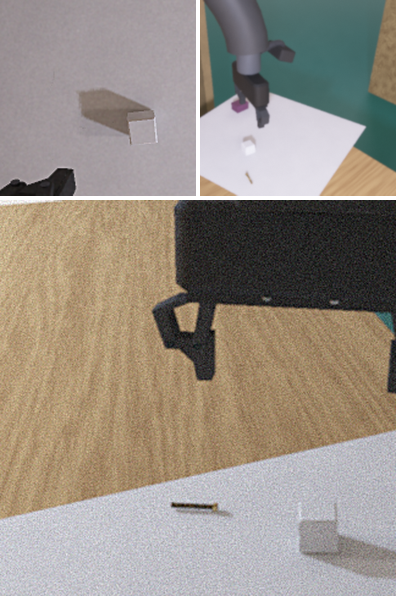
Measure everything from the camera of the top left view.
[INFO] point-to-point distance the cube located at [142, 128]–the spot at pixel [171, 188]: 8.2 cm
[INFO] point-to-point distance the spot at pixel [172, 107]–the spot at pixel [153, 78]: 3.0 cm
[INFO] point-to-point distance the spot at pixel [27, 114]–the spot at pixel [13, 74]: 3.8 cm
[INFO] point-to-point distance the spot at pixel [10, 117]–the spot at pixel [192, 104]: 16.8 cm
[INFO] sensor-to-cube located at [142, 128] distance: 20.3 cm
